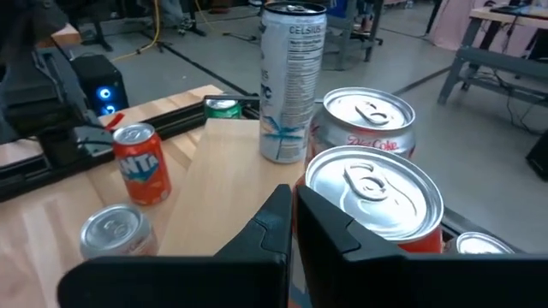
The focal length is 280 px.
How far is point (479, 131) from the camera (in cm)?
228.1
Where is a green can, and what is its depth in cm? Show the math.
Location: (221, 108)
Endpoints: (204, 108), (240, 109)
Span in the image = sqrt((240 - 204)**2 + (109 - 108)**2) = 36 px
Real span ~ 6.0 cm
Depth = focal length * real span / span in the image = 280 * 6.0 / 36 = 46.7 cm
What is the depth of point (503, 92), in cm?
239.1
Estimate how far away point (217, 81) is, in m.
2.878
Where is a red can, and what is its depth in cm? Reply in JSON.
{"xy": [138, 141], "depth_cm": 38.1}
